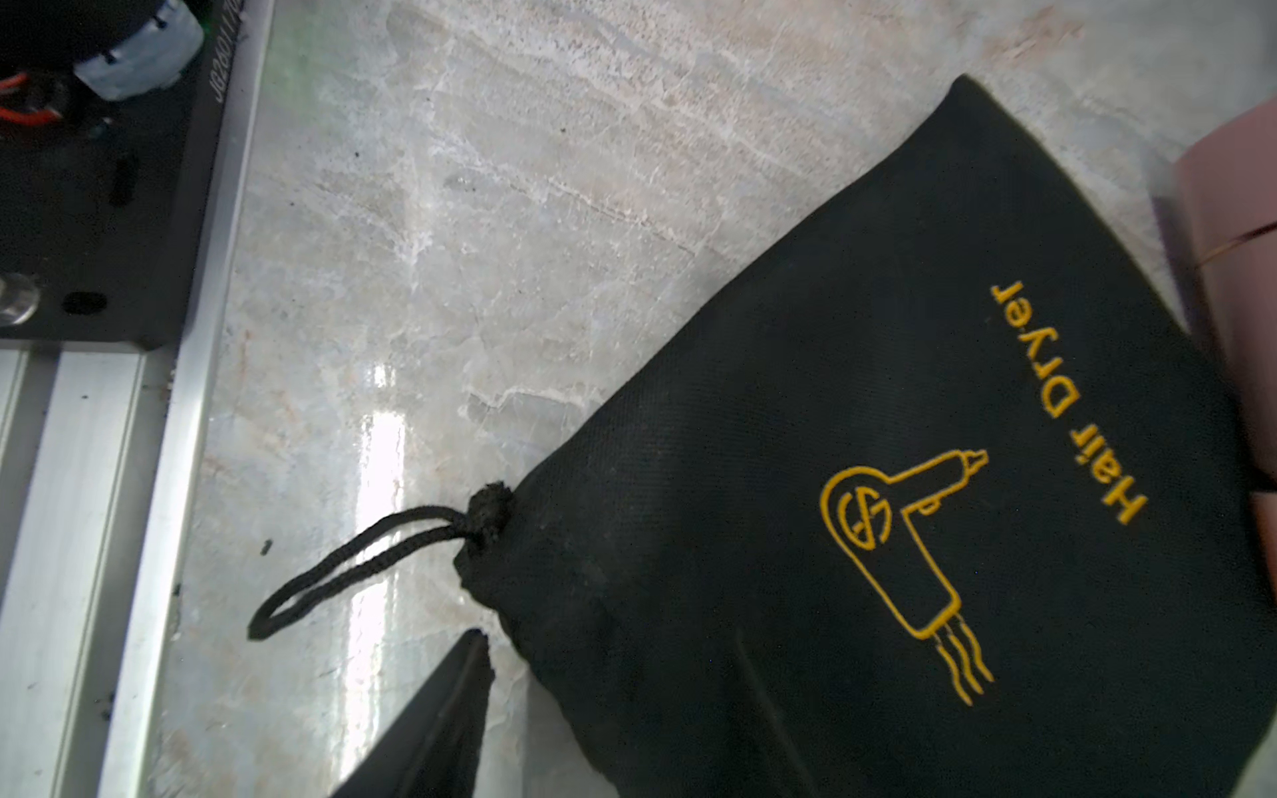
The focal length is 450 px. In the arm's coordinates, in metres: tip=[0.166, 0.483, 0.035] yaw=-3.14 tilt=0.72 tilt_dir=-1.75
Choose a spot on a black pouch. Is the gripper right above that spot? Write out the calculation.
Black pouch: pixel (880, 558)
Spot straight below the gripper: (599, 626)
Gap right in the image ~ 0.083 m
Gap up in the image ~ 0.016 m
Image right, in the arm's axes = (cos(yaw), sin(yaw)) = (cos(-3.14), sin(-3.14)) = (-1.000, -0.002)
Image up, in the arm's axes = (-sin(yaw), cos(yaw)) = (0.002, -1.000)
Move = gap right * image right + gap up * image up = 0.083 * (-1.000, -0.002) + 0.016 * (0.002, -1.000) = (-0.083, -0.016) m
Target = tip + move = (0.166, 0.483) + (-0.083, -0.016) = (0.083, 0.467) m
Length of the move = sqrt((-0.083)**2 + (-0.016)**2) = 0.085 m
Lined up (within 0.02 m)? 0.085 >= 0.02, so no
